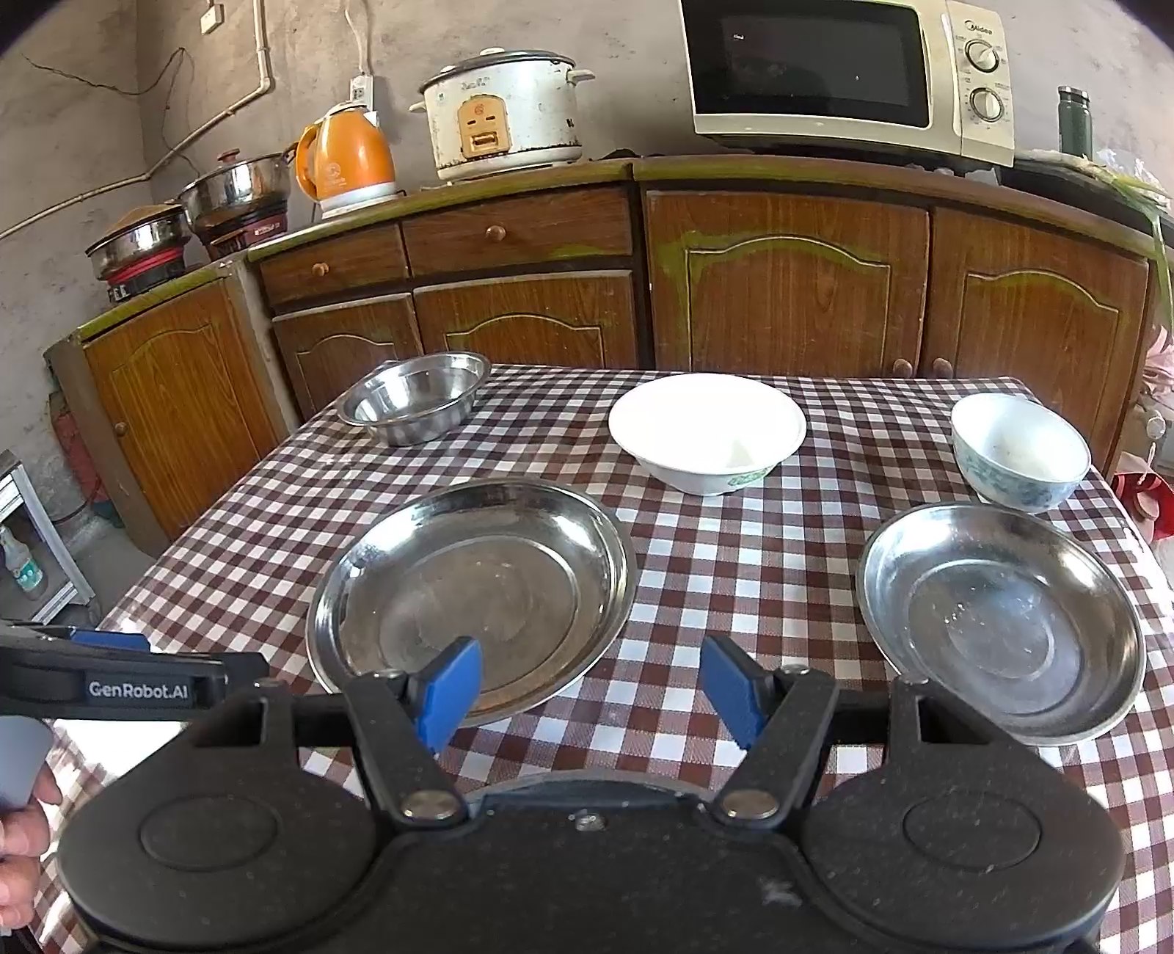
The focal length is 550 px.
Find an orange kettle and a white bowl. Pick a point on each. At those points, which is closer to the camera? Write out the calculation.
Orange kettle: pixel (352, 164), depth ≈ 82.9 cm
White bowl: pixel (706, 435), depth ≈ 46.2 cm
Compare the depths: 46.2 < 82.9
Closer to the camera: white bowl
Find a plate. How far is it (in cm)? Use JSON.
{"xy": [976, 597], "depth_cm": 29.6}
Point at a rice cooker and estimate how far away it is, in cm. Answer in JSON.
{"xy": [499, 111], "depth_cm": 70.0}
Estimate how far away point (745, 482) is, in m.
0.388
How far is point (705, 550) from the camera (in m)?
0.371
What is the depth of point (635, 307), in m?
0.742
